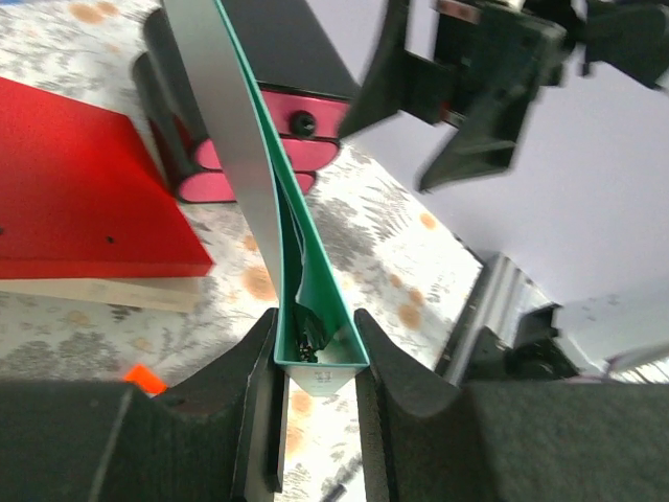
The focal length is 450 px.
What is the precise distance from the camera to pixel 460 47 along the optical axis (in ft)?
1.130

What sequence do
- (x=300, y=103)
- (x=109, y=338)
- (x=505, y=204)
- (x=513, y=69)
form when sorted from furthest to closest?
(x=505, y=204), (x=300, y=103), (x=109, y=338), (x=513, y=69)

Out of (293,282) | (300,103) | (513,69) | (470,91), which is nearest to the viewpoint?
(293,282)

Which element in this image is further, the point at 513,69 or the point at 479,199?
the point at 479,199

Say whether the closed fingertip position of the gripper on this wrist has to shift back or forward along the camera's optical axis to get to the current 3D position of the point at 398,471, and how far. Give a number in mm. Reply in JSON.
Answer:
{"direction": "back", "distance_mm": 91}

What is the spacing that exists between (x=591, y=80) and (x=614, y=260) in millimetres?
310

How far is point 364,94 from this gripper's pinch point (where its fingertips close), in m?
0.253

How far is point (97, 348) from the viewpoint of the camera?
38.6 cm

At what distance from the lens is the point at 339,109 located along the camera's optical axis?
0.483 metres

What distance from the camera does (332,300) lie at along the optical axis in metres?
0.124

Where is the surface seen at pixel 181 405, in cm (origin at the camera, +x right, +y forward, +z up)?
(-2.5, 7.2, -2.5)

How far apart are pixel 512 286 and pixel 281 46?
0.578 meters

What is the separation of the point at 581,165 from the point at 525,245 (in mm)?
172

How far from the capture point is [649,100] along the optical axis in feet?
2.110

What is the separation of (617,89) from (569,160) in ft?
0.393

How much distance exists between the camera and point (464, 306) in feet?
2.305

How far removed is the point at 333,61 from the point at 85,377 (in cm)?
40.2

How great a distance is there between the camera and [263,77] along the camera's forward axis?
415mm

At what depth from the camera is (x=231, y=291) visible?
19.33 inches

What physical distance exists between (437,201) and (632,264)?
344 mm

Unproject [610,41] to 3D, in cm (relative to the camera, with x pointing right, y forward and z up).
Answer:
(20.3, 33.1, 15.4)

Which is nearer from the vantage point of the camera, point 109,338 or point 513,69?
point 513,69

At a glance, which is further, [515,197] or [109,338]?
[515,197]

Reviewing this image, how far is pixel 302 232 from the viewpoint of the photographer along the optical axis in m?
0.132

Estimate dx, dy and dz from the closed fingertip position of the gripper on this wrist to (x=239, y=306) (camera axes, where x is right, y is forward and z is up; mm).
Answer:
(-98, 338, -40)

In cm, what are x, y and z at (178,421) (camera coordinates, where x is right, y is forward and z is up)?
(-1.5, 4.3, -1.7)

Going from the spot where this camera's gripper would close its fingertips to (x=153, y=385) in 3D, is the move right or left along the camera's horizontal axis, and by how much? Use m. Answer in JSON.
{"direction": "left", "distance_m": 0.151}
